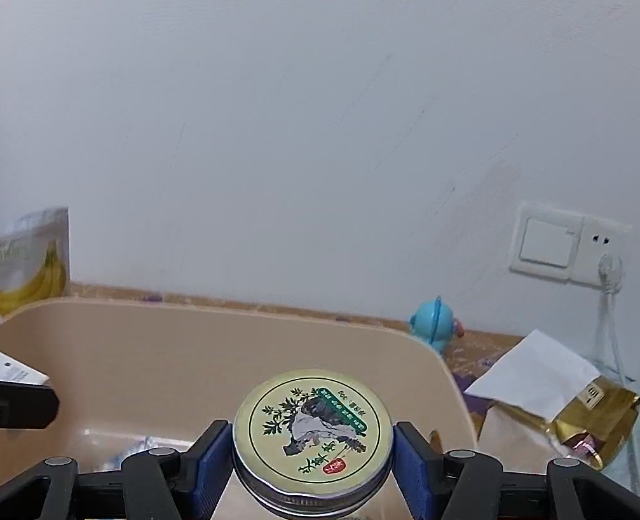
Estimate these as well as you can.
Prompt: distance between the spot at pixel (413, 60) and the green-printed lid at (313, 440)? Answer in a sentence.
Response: Taking depth into account, the spot at pixel (413, 60) and the green-printed lid at (313, 440) are 49.0 cm apart.

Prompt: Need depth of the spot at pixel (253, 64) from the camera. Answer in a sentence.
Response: The spot at pixel (253, 64) is at a depth of 52.9 cm.

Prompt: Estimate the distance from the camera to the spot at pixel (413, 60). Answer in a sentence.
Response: Looking through the camera, the spot at pixel (413, 60) is about 51.0 cm away.

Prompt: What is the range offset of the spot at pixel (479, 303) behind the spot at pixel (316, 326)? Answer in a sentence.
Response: In this image, the spot at pixel (479, 303) is behind the spot at pixel (316, 326) by roughly 27.7 cm.

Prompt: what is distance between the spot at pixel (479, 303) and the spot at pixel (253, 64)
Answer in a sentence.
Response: A straight line from the spot at pixel (479, 303) to the spot at pixel (253, 64) would be 40.9 cm long.

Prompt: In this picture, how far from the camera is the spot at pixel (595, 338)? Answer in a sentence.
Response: The range from the camera to the spot at pixel (595, 338) is 58.4 cm.

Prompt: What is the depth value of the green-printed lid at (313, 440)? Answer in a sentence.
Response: The depth of the green-printed lid at (313, 440) is 12.5 cm.

